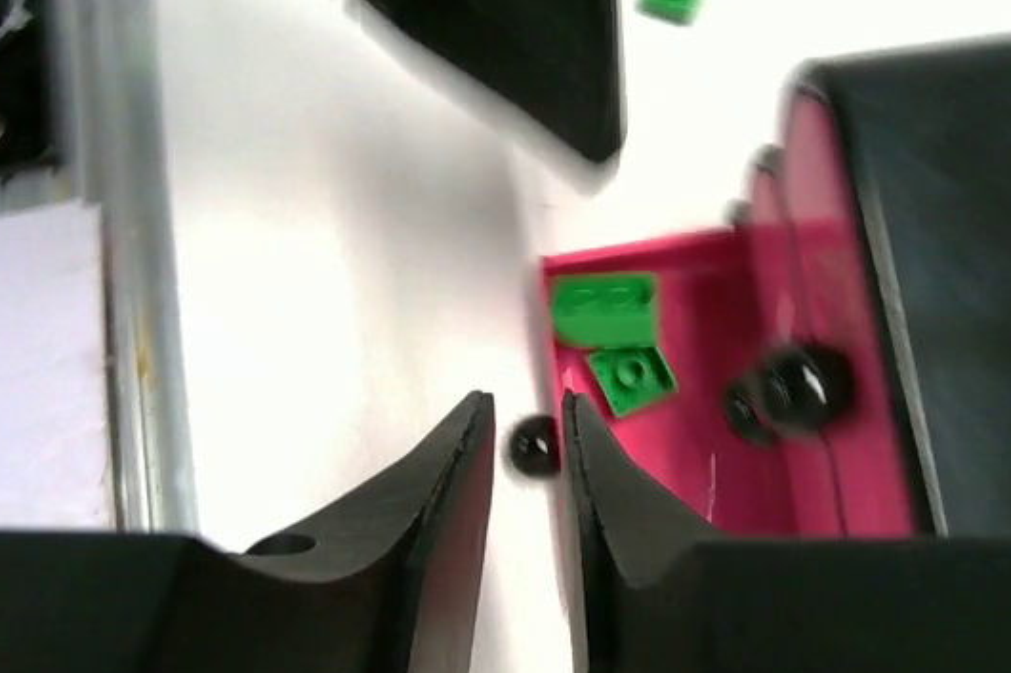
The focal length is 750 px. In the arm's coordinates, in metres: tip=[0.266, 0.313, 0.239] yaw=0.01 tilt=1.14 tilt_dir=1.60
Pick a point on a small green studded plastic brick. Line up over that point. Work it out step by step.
Small green studded plastic brick: pixel (632, 374)
Spot straight below the gripper: (563, 473)
Gap right in the image ≈ 0.032 m
Gap up in the image ≈ 0.044 m
Image right, in the arm's axes = (cos(yaw), sin(yaw)) = (cos(0.01), sin(0.01)) = (1.000, 0.010)
Image up, in the arm's axes = (-sin(yaw), cos(yaw)) = (-0.010, 1.000)
Move = gap right × image right + gap up × image up = 0.032 × (1.000, 0.010) + 0.044 × (-0.010, 1.000) = (0.032, 0.044) m
New position = tip + move = (0.266, 0.313) + (0.032, 0.044) = (0.298, 0.357) m
Length of the move = √(0.032² + 0.044²) = 0.054 m
Lined up to begin with (within 0.02 m)? 0.054 ≥ 0.02, so no
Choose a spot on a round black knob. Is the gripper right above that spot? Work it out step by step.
Round black knob: pixel (807, 378)
Spot straight below the gripper: (563, 473)
Gap right in the image ≈ 0.073 m
Gap up in the image ≈ 0.017 m
Image right, in the arm's axes = (cos(yaw), sin(yaw)) = (cos(0.01), sin(0.01)) = (1.000, 0.010)
Image up, in the arm's axes = (-sin(yaw), cos(yaw)) = (-0.010, 1.000)
Move = gap right × image right + gap up × image up = 0.073 × (1.000, 0.010) + 0.017 × (-0.010, 1.000) = (0.073, 0.018) m
New position = tip + move = (0.266, 0.313) + (0.073, 0.018) = (0.339, 0.331) m
Length of the move = √(0.073² + 0.018²) = 0.075 m
Lined up (within 0.02 m)? 0.075 ≥ 0.02, so no
